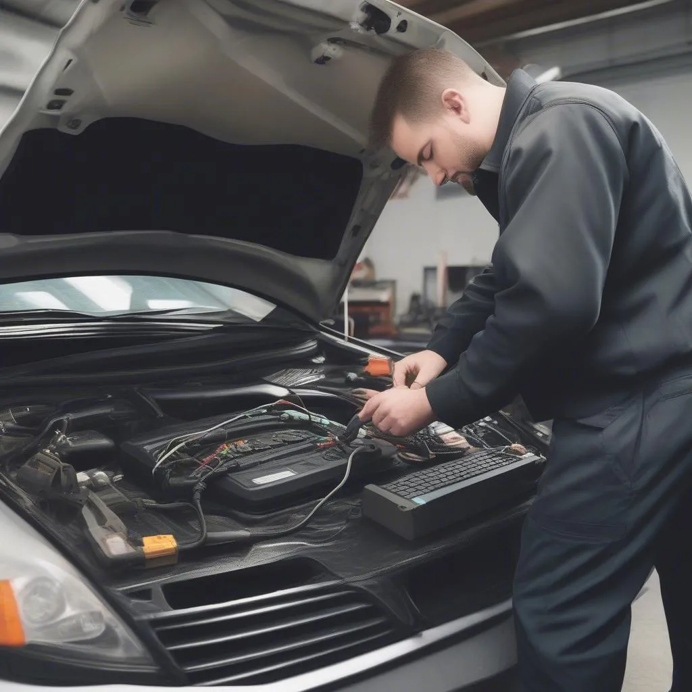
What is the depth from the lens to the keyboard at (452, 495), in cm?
116.5
